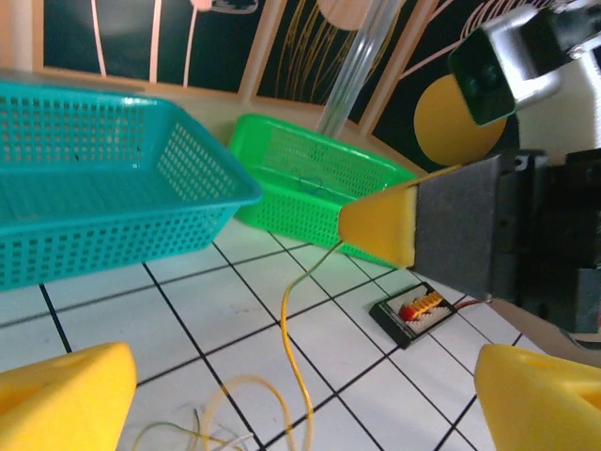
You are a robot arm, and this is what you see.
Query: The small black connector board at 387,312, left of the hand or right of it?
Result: right
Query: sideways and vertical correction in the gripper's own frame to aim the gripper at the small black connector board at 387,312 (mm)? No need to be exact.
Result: right by 114; down by 247
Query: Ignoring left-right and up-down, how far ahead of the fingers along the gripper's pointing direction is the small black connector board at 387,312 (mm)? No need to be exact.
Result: 322
